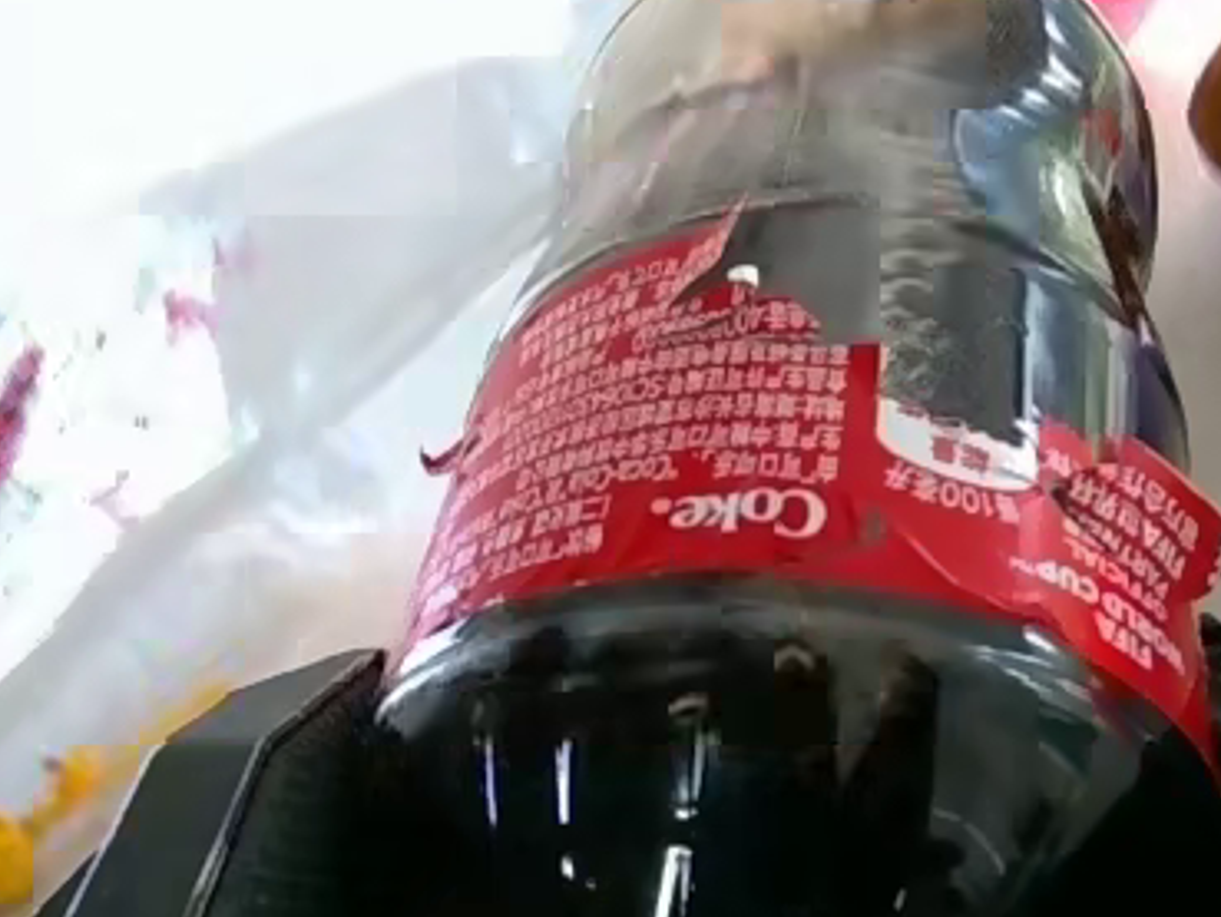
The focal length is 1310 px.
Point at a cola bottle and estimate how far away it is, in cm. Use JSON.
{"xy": [789, 766], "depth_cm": 6.7}
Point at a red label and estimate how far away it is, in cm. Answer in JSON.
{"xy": [663, 428], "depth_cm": 8.0}
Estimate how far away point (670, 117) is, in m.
0.111
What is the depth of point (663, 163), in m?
0.103
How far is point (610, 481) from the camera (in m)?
0.079
